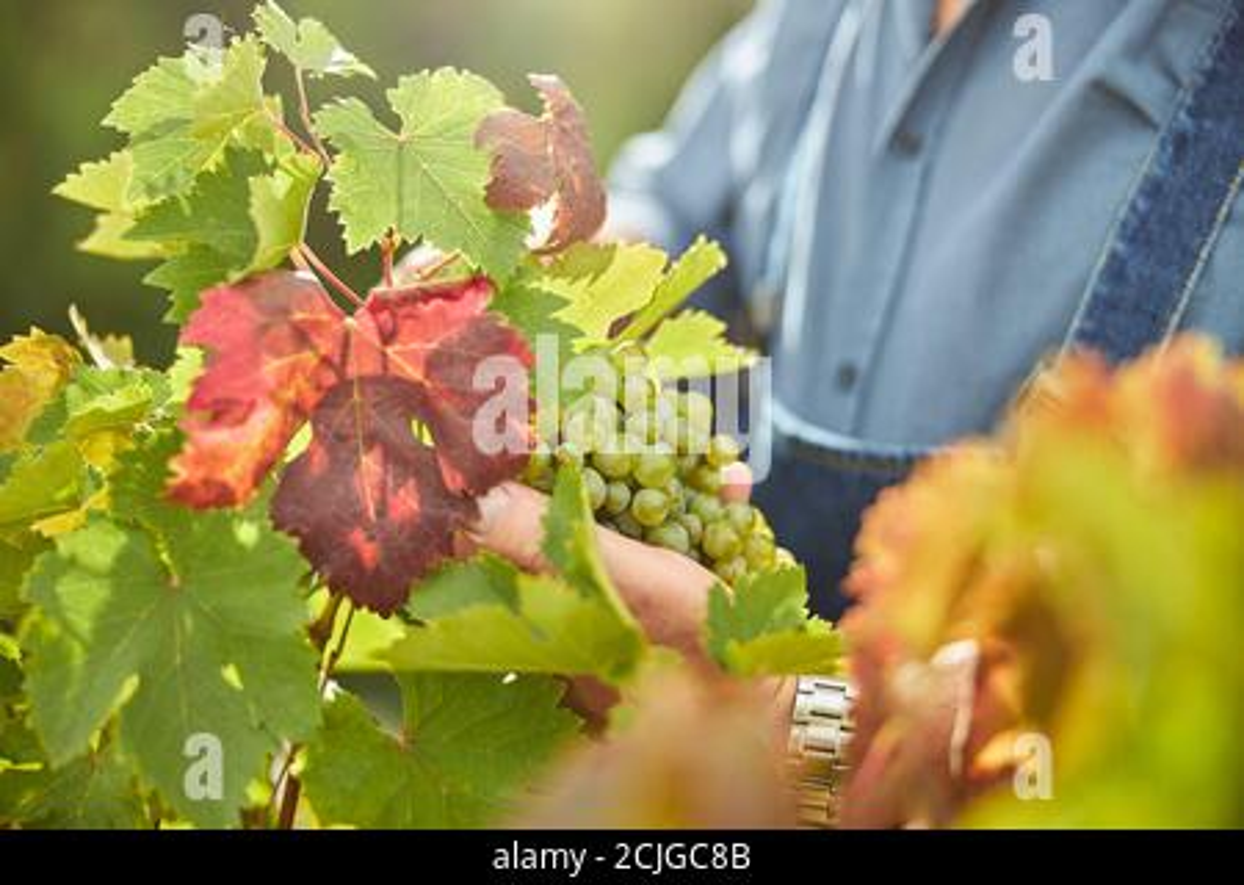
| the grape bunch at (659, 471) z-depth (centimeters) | 100 |
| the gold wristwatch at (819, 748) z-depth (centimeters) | 90 |
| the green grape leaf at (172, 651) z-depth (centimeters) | 87 |
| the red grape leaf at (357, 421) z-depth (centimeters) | 92 |
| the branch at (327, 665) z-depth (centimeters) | 97 |
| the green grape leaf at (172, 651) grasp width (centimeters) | 12 |
